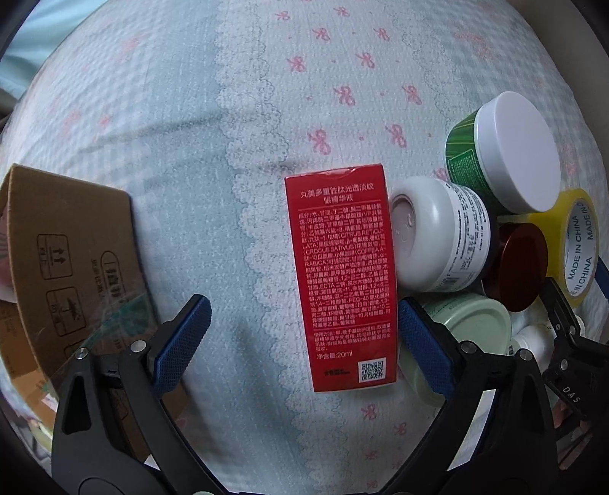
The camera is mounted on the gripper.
Is the surface at (404, 397) set back farther from the camera than the red carton @ (341, 274)?
Yep.
Please verify whether the lens is less than 0.05 m from the black cap @ (490, 240).
Nope.
What's the camera depth reading for the surface at (271, 88)?
0.128 m.
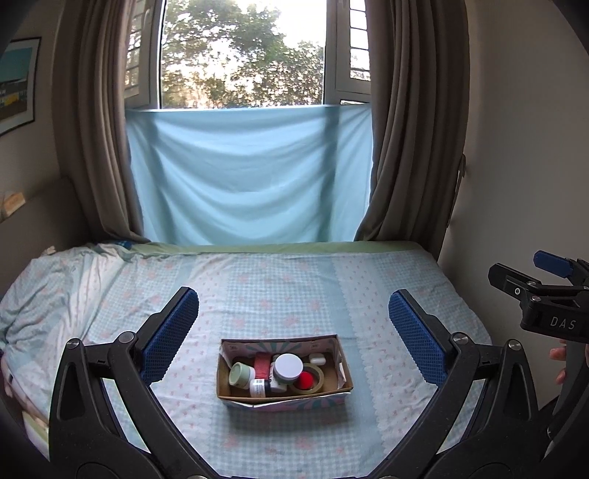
Is the tape roll @ (307, 380) set back farther from the camera than the bed @ (387, 280)?
Nope.
Please verify whether the lens is less than 0.26 m from the cardboard box @ (284, 400).
Nope.
What's the camera depth reading for the surface at (155, 56)?
0.736 m.
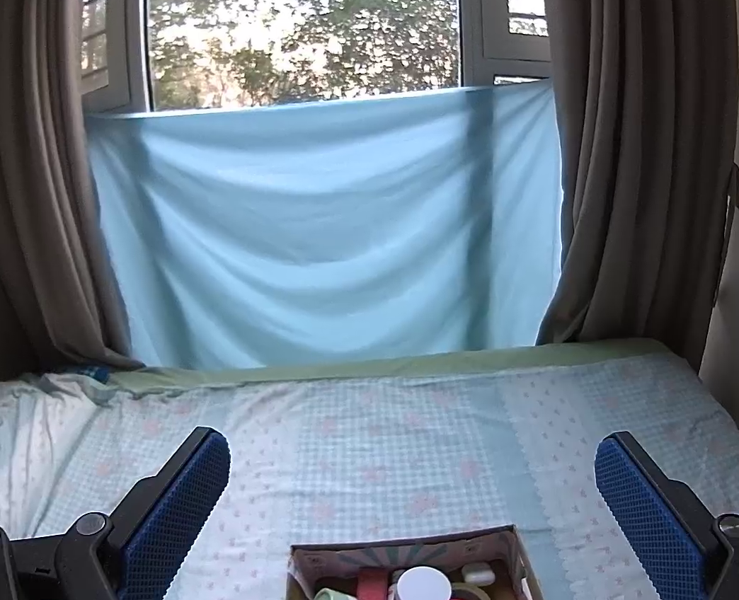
Is the white-lidded jar @ (423, 593) set back farther from the camera than the bed @ (415, 429)?
Nope.
Please verify whether the lens is less than 0.2 m from the small cardboard box @ (524, 574).
Nope.
What's the camera depth reading for the small white case @ (480, 574)?
0.512 m.
